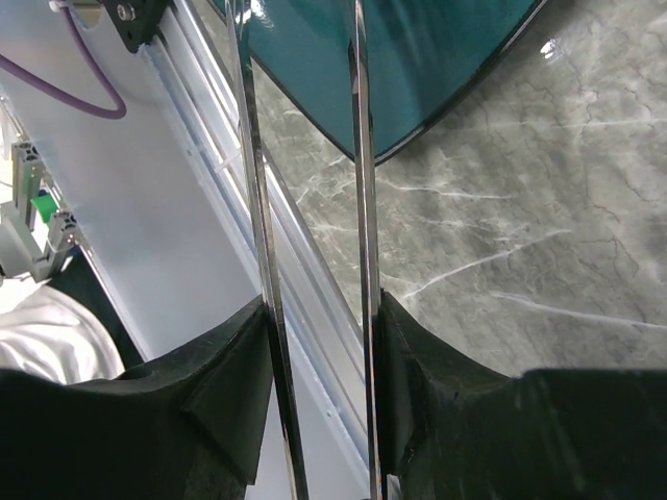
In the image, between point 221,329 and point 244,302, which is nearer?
point 221,329

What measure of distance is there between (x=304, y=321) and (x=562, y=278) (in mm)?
193

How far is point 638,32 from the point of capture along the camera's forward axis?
0.127 meters

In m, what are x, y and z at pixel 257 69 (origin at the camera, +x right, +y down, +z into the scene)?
(-0.050, -0.106, 0.243)

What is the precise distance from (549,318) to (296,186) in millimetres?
163

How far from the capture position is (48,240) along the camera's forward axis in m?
0.709

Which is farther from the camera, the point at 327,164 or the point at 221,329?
the point at 327,164

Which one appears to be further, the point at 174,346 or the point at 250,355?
the point at 174,346

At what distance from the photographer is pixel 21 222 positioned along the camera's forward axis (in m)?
0.808

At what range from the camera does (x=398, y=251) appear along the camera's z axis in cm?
22.8

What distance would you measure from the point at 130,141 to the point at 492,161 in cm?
35.4

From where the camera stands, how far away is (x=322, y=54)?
0.625 feet

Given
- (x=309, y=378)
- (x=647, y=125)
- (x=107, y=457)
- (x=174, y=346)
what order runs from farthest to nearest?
(x=174, y=346) → (x=309, y=378) → (x=647, y=125) → (x=107, y=457)

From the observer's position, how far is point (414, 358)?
0.275 feet

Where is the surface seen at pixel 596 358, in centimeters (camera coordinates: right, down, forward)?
(11.1, 4.8, 17.7)

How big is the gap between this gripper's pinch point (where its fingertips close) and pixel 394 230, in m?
0.087

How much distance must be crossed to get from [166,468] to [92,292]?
990 mm

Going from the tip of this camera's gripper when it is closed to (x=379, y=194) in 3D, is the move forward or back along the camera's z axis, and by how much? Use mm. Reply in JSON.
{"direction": "forward", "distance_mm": 71}

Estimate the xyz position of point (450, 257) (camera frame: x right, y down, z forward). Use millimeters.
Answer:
(55, 5, 207)

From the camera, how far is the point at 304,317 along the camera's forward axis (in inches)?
12.35

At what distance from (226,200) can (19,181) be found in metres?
0.592

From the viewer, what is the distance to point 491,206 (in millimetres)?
182

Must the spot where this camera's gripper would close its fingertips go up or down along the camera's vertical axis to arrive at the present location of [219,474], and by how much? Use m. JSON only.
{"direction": "down", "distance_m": 0.026}

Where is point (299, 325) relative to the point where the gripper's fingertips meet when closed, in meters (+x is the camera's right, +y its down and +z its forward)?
(-0.027, 0.043, 0.173)

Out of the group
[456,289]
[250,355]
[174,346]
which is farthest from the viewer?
[174,346]

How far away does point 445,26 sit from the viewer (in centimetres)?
14.8

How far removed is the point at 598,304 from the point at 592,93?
0.084 m
